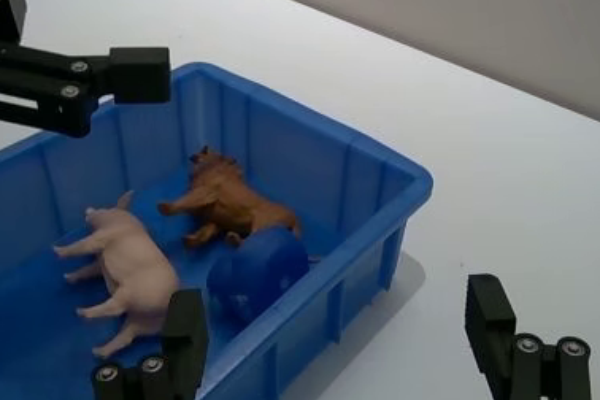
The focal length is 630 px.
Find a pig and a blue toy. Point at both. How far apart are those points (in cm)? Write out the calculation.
Pig: pixel (142, 281), depth ≈ 30.4 cm
Blue toy: pixel (248, 278), depth ≈ 29.4 cm
Difference in the image plane ≈ 5.3 cm
Depth difference = 30.4 − 29.4 = 1.0 cm
Total distance = √(difference in the image plane² + depth difference²) = √(5.3² + 1.0²) = 5.4 cm
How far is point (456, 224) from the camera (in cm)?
39.3
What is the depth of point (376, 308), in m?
0.337
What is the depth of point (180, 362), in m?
0.150
